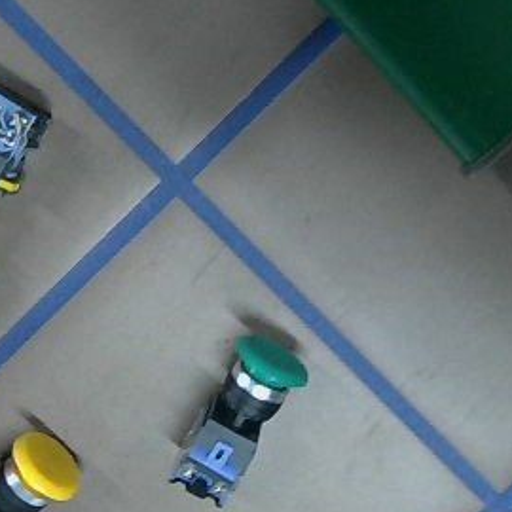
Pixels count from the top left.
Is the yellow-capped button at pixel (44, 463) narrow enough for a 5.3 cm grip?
yes
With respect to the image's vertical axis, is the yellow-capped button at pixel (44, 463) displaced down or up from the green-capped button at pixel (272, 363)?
down
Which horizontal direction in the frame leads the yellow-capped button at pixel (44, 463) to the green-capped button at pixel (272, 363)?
right
